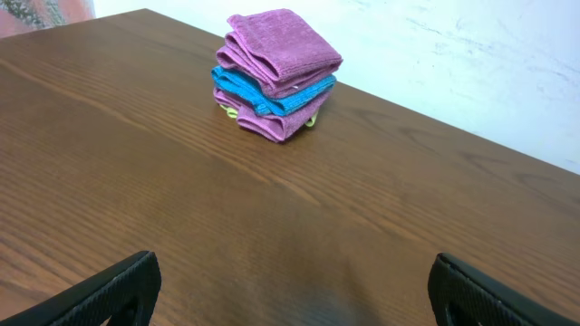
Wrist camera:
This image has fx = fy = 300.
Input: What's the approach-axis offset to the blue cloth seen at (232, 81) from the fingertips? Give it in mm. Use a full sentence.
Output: To be level with the blue cloth seen at (232, 81), the gripper must still advance 301 mm.
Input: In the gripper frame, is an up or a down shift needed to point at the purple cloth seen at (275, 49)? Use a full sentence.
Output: To aim directly at the purple cloth seen at (275, 49), the end effector must shift, in its own frame, up.
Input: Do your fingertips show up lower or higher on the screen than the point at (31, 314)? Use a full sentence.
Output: The fingertips are higher in the frame.
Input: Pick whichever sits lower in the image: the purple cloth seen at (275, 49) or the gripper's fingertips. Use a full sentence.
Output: The gripper's fingertips are lower in the image.
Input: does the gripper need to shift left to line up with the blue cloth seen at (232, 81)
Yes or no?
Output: yes
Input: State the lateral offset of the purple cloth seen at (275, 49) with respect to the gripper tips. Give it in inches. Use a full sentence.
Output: The left/right gap between the gripper fingers and the purple cloth seen at (275, 49) measures 0.8 in to the left.
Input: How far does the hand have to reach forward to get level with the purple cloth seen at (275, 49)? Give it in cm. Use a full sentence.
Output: The fingertips would draw level with the purple cloth seen at (275, 49) after a forward move of 30.4 cm.
